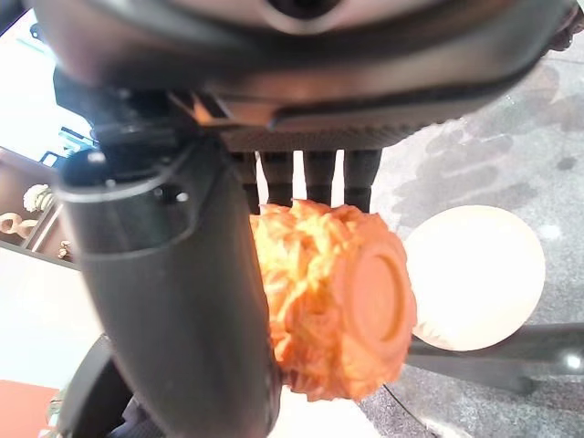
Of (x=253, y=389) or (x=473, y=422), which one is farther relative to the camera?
(x=473, y=422)

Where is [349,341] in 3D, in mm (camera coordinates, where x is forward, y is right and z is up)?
(102, 22, -42)

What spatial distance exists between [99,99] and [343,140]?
55mm

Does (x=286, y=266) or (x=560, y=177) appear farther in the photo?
(x=560, y=177)

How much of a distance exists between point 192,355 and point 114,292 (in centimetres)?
2.4

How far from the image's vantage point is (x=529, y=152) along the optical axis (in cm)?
63.7

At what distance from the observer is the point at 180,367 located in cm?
6.7

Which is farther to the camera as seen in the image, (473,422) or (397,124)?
(473,422)

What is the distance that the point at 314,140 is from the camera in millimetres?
75

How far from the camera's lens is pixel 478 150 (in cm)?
75.5

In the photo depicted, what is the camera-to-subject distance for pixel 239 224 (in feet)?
0.223

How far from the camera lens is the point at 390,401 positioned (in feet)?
2.377

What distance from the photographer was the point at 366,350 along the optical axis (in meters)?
0.105

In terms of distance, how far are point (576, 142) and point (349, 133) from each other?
76.9 centimetres

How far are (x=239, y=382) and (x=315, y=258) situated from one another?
5.1 cm

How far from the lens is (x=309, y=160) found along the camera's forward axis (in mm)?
134

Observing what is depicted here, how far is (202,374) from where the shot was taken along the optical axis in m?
0.070

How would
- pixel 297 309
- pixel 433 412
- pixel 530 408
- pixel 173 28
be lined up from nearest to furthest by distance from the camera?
pixel 173 28 → pixel 297 309 → pixel 530 408 → pixel 433 412

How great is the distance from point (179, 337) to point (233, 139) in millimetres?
49

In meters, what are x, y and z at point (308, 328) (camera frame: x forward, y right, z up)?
(0.101, 0.007, -0.037)

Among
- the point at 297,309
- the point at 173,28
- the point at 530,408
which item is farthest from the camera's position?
the point at 530,408

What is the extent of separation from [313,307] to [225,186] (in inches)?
2.34

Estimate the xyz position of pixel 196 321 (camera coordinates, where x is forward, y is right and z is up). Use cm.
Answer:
(6.5, -2.2, -2.2)
